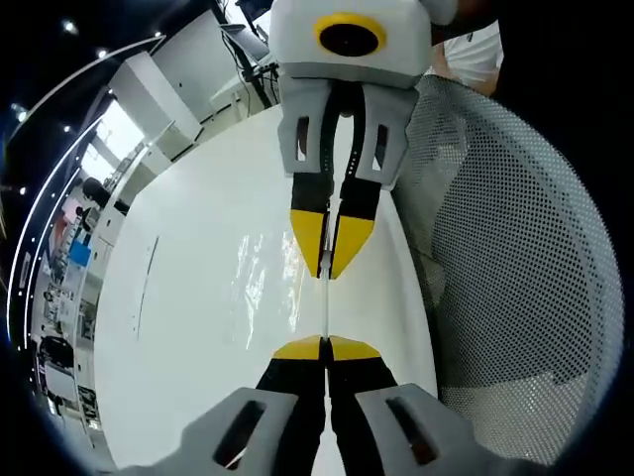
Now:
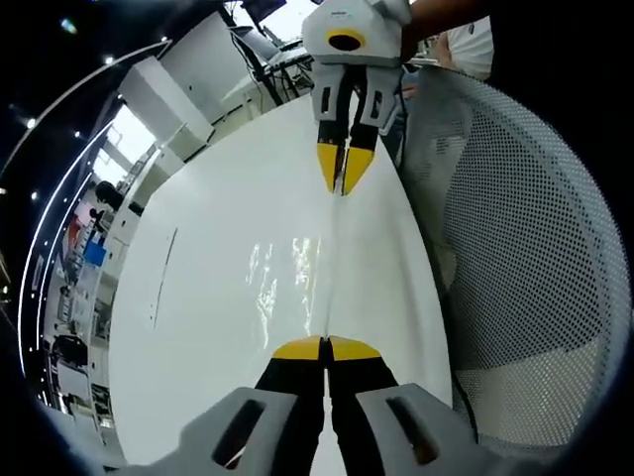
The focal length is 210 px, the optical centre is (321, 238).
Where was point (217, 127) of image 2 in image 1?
[205, 126]
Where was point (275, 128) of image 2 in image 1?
[262, 130]
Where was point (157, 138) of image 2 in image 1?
[145, 135]
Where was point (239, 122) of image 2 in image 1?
[227, 122]
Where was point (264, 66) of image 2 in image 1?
[253, 67]
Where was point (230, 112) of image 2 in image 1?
[219, 111]
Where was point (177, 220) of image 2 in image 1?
[161, 223]
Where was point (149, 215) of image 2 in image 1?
[134, 216]
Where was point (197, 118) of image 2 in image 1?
[186, 116]
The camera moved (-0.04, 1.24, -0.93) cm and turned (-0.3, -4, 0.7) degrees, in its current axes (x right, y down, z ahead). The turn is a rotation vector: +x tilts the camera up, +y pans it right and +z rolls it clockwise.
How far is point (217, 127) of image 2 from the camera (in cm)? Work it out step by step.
In image 1: (205, 126)
Lens distortion: too large to triangulate
Estimated depth ≈ 398.4 cm
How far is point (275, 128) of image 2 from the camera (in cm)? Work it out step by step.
In image 1: (262, 130)
Lens distortion: too large to triangulate
Estimated depth ≈ 55.1 cm
